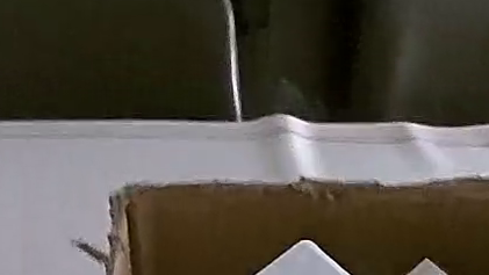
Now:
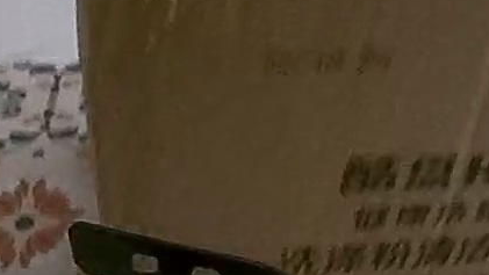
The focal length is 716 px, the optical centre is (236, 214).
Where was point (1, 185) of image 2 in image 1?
out of view
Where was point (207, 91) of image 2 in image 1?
out of view
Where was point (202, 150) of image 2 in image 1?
out of view
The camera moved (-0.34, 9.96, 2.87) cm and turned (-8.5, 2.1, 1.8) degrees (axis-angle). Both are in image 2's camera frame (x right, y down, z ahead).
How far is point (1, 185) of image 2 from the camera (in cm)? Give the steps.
In image 1: out of view, so can't triangulate
Depth: about 33.1 cm
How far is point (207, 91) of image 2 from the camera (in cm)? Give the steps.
In image 1: out of view, so can't triangulate
Depth: about 17.5 cm
